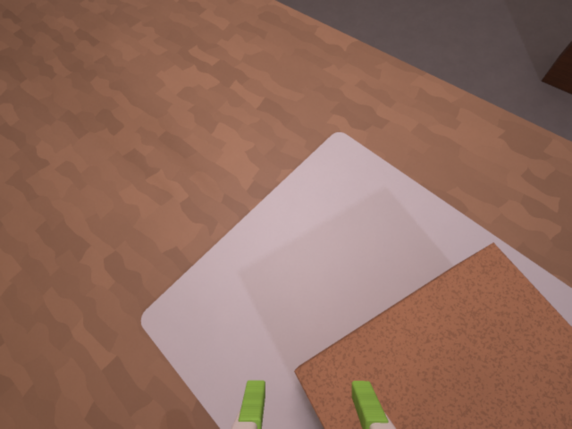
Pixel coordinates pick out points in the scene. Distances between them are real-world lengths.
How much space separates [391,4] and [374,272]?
193.0 centimetres

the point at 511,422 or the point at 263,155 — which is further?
the point at 263,155

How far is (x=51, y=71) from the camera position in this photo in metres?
0.444

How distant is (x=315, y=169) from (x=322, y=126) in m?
0.061

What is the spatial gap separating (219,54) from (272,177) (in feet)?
0.694

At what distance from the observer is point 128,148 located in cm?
37.8

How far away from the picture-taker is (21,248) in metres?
0.335

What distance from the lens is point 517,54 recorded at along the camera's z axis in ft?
4.938

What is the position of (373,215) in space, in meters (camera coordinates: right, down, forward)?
(0.088, 0.001, 0.315)

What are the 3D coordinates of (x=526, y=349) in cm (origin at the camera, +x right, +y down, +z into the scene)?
(15.1, 8.5, 19.6)

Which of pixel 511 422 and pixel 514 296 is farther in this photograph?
pixel 514 296

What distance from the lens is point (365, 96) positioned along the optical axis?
38.1cm

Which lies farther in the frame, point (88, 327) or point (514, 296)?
point (88, 327)

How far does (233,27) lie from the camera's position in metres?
0.450

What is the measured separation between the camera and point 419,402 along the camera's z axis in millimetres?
189

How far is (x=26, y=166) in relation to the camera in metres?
0.379

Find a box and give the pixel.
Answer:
(454,356)

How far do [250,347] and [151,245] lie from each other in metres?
0.147
